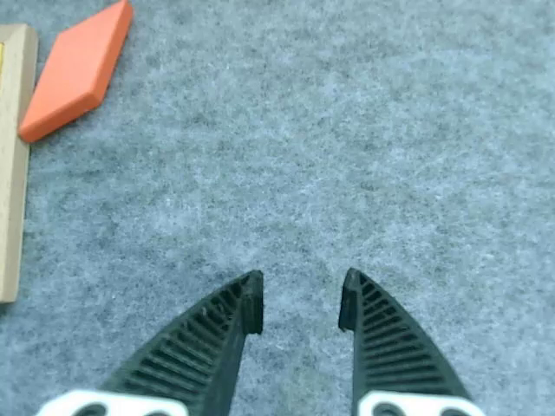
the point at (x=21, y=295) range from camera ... 0.150 metres
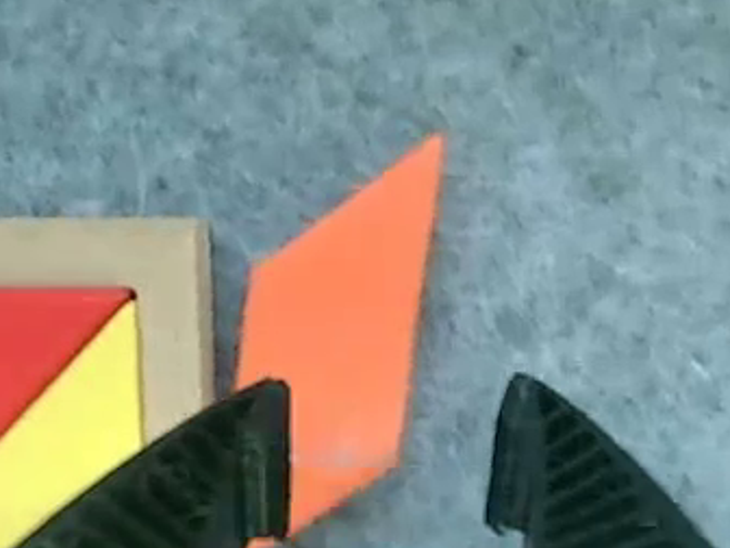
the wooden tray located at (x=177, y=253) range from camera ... 0.145 metres
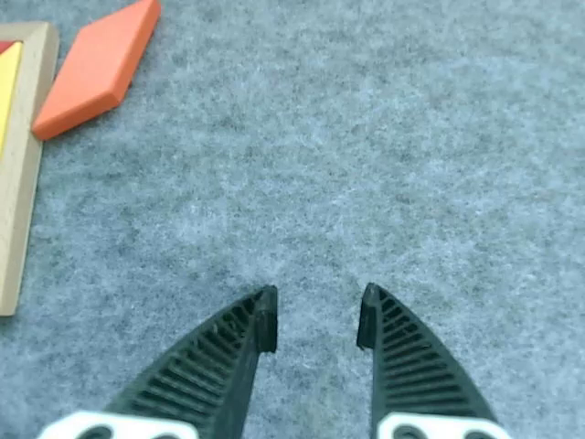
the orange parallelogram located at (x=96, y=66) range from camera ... 0.165 metres
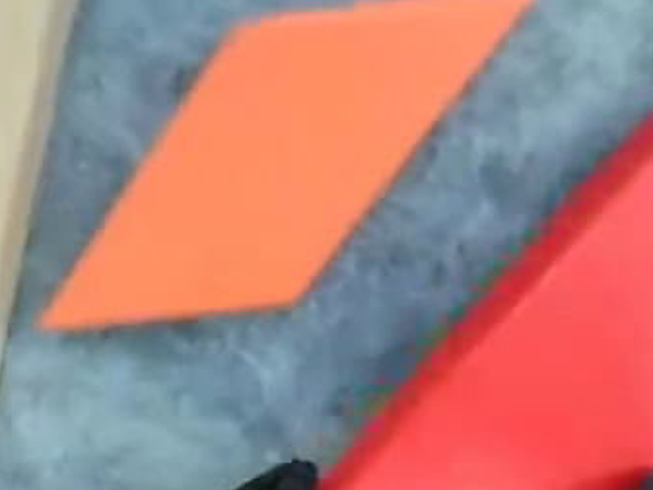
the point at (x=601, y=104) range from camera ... 0.111 metres
